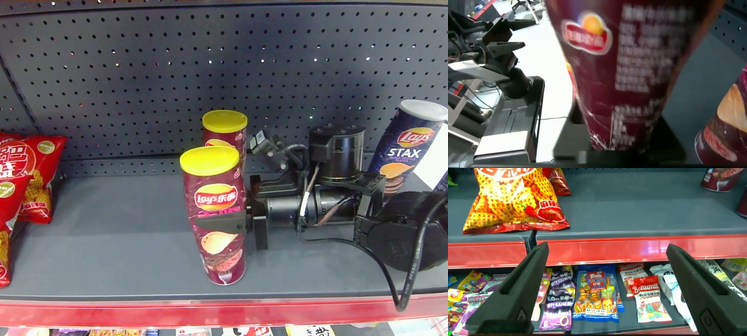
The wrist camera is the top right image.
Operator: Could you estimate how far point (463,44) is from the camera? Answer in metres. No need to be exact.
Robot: Point (463,44) sits about 0.34 metres away.
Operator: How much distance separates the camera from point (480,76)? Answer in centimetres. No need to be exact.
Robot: Estimated at 40 centimetres.
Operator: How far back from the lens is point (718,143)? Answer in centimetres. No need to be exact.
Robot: About 14 centimetres from the camera.
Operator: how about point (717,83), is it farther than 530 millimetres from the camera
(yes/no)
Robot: no
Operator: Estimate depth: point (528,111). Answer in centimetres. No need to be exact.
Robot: Its depth is about 45 centimetres.
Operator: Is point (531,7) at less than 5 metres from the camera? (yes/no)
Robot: yes
